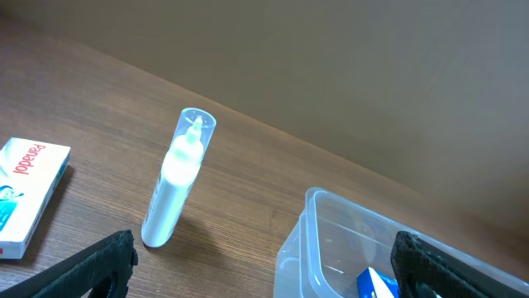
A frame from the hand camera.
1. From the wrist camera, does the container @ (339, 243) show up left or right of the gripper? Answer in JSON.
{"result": "right"}
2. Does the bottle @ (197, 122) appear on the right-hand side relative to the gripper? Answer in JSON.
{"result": false}
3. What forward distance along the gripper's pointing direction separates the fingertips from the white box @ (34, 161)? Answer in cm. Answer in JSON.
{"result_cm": 14.6}
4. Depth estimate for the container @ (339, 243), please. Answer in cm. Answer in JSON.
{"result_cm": 31.3}
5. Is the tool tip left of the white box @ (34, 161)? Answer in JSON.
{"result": false}
